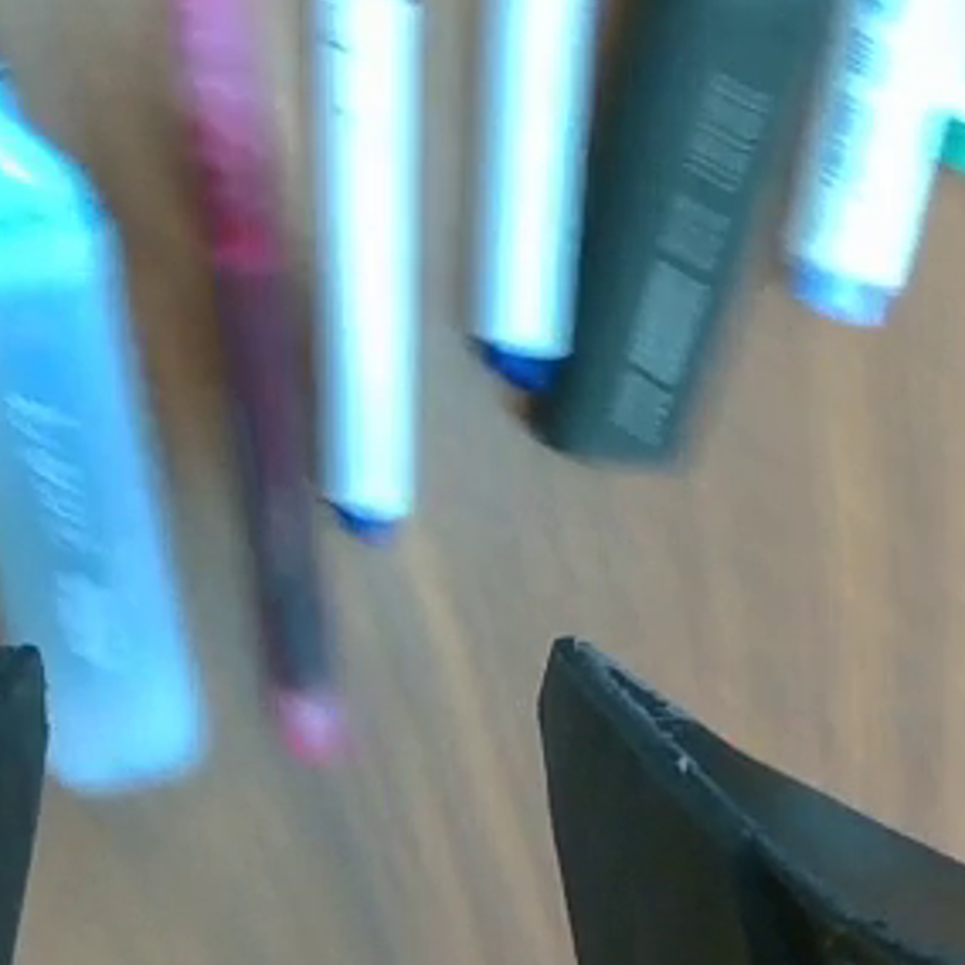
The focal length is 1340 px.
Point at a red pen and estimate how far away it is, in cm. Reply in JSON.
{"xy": [212, 22], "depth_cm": 15.9}
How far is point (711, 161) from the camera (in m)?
0.170
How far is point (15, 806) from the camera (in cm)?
13.6
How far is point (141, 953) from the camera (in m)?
0.216
